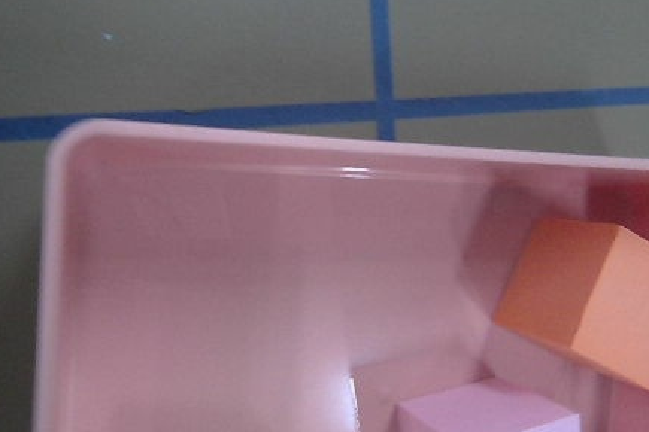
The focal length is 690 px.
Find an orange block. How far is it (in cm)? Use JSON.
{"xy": [593, 289], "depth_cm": 32.2}
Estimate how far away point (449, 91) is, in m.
0.354
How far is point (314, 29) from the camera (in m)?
0.326
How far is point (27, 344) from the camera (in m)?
0.294
